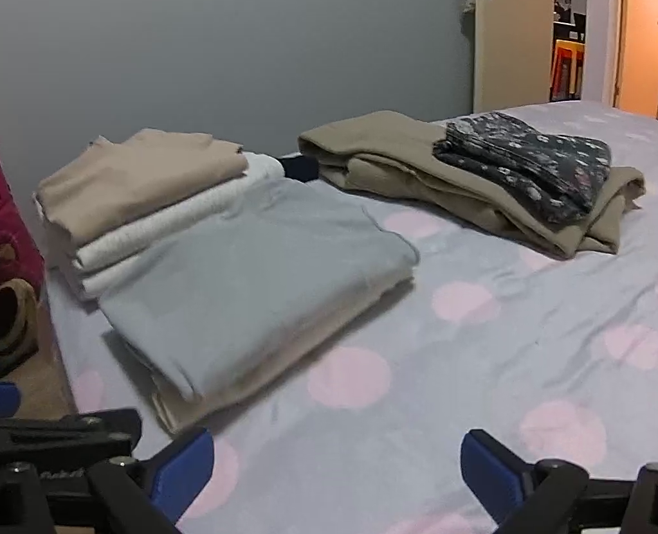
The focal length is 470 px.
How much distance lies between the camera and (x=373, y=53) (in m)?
1.726

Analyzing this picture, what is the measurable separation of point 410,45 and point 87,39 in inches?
47.61

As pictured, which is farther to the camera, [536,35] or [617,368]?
[536,35]

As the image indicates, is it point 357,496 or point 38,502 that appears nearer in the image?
point 38,502

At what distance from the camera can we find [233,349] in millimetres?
346

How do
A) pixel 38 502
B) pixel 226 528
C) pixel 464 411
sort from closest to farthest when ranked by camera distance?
pixel 38 502
pixel 226 528
pixel 464 411

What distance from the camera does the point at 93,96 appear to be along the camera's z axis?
1285mm

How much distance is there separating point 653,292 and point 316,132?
1.831 ft

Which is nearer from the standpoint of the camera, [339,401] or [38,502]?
[38,502]

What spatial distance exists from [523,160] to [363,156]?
0.767ft

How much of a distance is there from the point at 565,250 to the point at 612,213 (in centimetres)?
11.6

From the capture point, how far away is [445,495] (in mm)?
286

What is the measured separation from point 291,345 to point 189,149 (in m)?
0.397

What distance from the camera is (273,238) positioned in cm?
48.3

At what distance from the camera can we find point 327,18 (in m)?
1.580

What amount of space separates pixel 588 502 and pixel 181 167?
1.948 ft

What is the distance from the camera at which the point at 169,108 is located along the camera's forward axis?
1436mm

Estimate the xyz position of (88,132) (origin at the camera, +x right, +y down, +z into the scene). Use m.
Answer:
(-0.736, -0.431, 1.318)

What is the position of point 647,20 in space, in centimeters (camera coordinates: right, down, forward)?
(218.7, -181.9, 251.4)

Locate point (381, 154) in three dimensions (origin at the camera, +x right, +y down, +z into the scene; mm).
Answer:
(73, -160, 668)

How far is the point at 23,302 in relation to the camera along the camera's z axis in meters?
1.116

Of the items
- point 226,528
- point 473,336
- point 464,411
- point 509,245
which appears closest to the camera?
point 226,528

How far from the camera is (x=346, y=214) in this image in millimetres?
523
